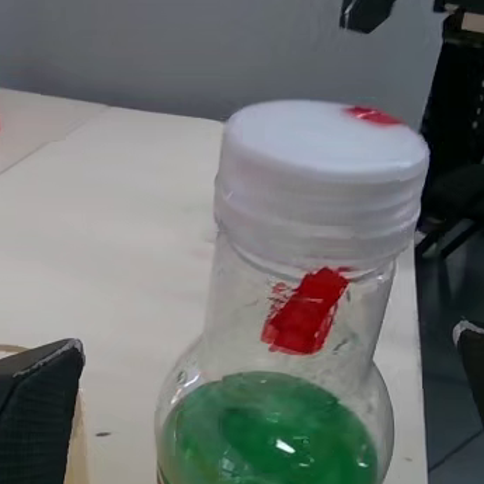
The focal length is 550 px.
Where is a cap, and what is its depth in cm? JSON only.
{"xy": [319, 178], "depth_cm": 9.1}
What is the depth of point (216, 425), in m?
0.133
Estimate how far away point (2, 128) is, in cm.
62.4
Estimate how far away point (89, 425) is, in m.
0.290
